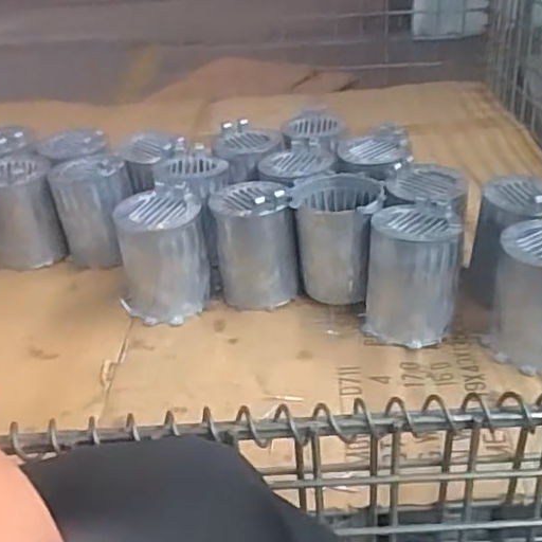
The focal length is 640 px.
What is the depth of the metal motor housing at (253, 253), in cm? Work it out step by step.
Edges: (246, 182), (266, 309)
Physical size ≈ 13.8 cm
Apparent size = √((266 - 246)² + (309 - 182)²) = 129 px
Distance from the camera = focal length × physical size / apparent size = 640 × 13.8 / 129 = 68.5 cm
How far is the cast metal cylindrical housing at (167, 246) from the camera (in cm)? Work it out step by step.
Edges: (160, 185), (172, 325)
Physical size ≈ 14.8 cm
Apparent size = √((172 - 160)² + (325 - 185)²) = 141 px
Distance from the camera = focal length × physical size / apparent size = 640 × 14.8 / 141 = 67.2 cm
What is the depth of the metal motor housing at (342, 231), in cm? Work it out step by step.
Edges: (337, 174), (337, 306)
Physical size ≈ 14.0 cm
Apparent size = 306 - 174 = 132 px
Distance from the camera = focal length × physical size / apparent size = 640 × 14.0 / 132 = 67.9 cm
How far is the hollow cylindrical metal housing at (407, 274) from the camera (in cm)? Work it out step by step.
Edges: (419, 199), (407, 348)
Physical size ≈ 14.6 cm
Apparent size = √((419 - 407)² + (348 - 199)²) = 149 px
Distance from the camera = focal length × physical size / apparent size = 640 × 14.6 / 149 = 62.7 cm
